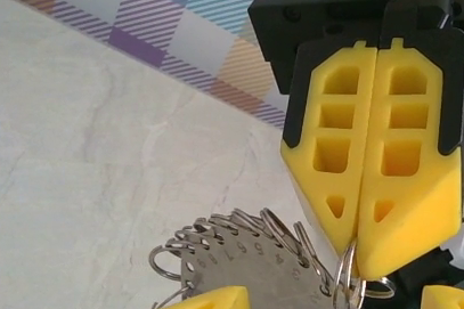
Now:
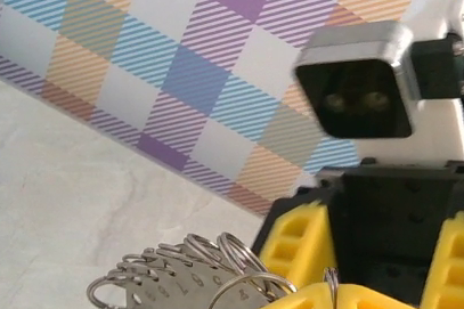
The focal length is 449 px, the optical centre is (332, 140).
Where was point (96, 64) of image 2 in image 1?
out of view
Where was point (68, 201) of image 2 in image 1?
[46, 98]
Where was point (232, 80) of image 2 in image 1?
out of view
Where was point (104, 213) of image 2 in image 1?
[85, 110]
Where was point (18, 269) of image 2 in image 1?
[6, 167]
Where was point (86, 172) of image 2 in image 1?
[59, 68]
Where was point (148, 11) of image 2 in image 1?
out of view
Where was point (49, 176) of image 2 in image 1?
[20, 72]
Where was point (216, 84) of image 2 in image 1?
out of view
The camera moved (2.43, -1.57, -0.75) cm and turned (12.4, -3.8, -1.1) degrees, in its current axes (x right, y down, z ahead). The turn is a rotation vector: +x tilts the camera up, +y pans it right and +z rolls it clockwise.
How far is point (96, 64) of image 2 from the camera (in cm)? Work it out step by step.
Same point in image 1: out of view, so can't triangulate
Estimated depth ≈ 71.2 cm
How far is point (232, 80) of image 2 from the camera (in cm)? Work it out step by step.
Same point in image 1: out of view, so can't triangulate
Estimated depth ≈ 70.1 cm
